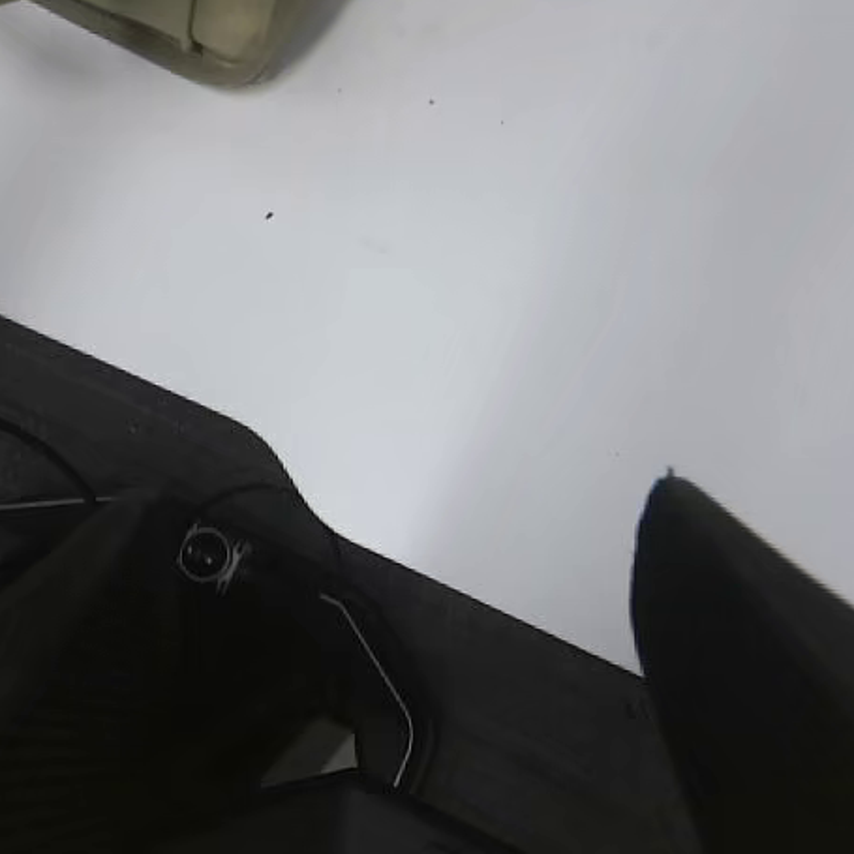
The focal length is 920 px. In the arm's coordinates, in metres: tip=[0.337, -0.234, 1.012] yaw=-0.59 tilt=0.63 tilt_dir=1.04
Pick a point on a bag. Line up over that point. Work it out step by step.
Bag: pixel (186, 8)
Going straight down, the gripper lands at: (423, 562)
Error right in the image ≈ -0.095 m
Error up in the image ≈ 0.228 m
Image right, in the arm's axes = (cos(yaw), sin(yaw)) = (cos(-0.59), sin(-0.59)) = (0.831, -0.556)
Image up, in the arm's axes = (-sin(yaw), cos(yaw)) = (0.556, 0.831)
Move = error right × image right + error up × image up = -0.095 × (0.831, -0.556) + 0.228 × (0.556, 0.831) = (0.048, 0.242) m
Target = tip + move = (0.337, -0.234) + (0.048, 0.242) = (0.385, 0.008) m
Length of the move = √(0.048² + 0.242²) = 0.247 m
Lined up to begin with (within 0.02 m)? 0.247 ≥ 0.02, so no
